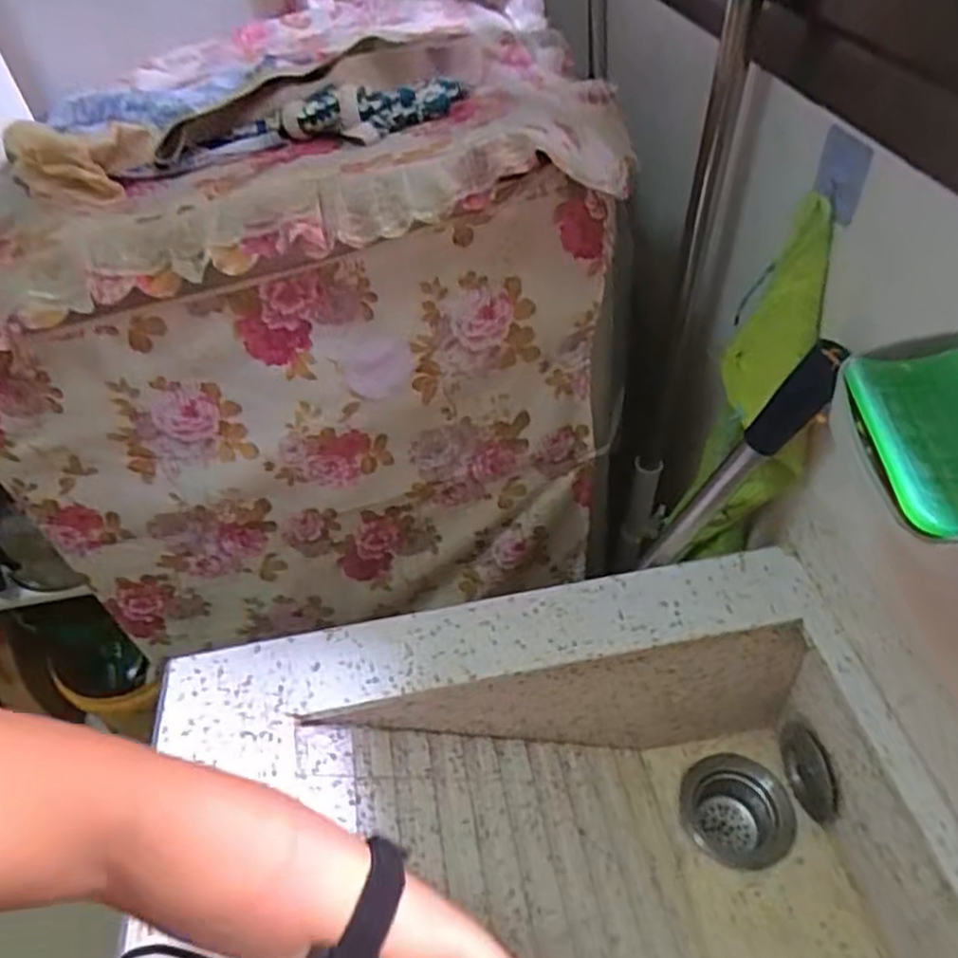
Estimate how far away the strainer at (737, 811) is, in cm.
71.3
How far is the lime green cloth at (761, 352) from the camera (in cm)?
64.0
